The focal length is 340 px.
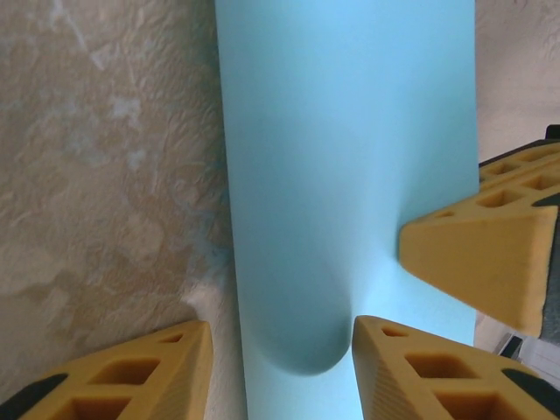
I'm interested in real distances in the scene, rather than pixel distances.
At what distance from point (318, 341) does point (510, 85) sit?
0.643 feet

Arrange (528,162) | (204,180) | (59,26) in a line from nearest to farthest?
(59,26) → (204,180) → (528,162)

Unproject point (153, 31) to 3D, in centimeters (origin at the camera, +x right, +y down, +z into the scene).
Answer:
(-2.4, -3.5, 6.6)

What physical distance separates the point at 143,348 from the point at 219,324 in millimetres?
27

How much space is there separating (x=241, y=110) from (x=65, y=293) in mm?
52

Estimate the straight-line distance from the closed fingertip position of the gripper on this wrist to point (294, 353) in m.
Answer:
0.010

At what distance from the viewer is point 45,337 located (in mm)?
68

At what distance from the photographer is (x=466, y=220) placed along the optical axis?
0.090 meters

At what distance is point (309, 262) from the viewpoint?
8.7 cm

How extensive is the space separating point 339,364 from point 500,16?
0.179m

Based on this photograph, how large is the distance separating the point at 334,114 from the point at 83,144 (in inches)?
2.01

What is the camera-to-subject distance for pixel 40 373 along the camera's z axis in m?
0.070

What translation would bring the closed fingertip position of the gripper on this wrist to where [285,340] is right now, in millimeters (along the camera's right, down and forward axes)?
(2, 3, 1)

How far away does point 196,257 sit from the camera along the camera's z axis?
0.087 metres

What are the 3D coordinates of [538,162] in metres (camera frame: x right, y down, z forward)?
(0.085, -0.015, 0.109)

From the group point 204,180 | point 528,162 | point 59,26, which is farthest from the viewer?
point 528,162

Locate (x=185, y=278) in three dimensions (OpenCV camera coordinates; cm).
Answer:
(-2.3, 1.8, 8.7)

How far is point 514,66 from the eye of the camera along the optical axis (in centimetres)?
19.5

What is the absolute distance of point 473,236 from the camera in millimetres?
89

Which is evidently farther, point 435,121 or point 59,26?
point 435,121

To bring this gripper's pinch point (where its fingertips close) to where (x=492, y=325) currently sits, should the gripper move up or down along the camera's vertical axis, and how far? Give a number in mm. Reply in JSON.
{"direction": "down", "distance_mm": 88}

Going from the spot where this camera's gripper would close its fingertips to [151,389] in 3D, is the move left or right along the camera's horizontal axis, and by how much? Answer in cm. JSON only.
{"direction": "left", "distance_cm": 2.3}

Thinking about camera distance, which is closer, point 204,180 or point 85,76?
point 85,76

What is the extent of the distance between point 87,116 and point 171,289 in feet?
0.144

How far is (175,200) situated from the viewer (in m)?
0.079

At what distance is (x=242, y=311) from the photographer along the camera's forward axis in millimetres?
94

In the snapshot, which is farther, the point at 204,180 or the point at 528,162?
the point at 528,162
